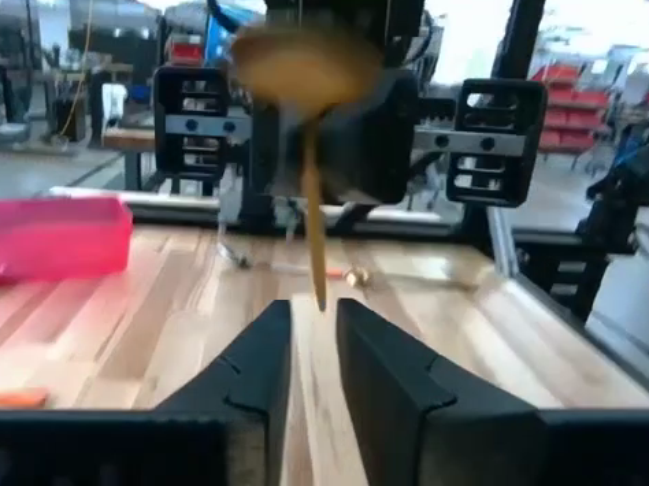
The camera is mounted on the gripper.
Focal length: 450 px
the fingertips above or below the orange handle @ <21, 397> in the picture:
Above
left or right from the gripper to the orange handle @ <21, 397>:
Left
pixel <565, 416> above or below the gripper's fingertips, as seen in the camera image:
Below
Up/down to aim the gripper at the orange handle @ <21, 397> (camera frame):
Down
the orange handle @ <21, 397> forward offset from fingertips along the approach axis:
17.5 centimetres
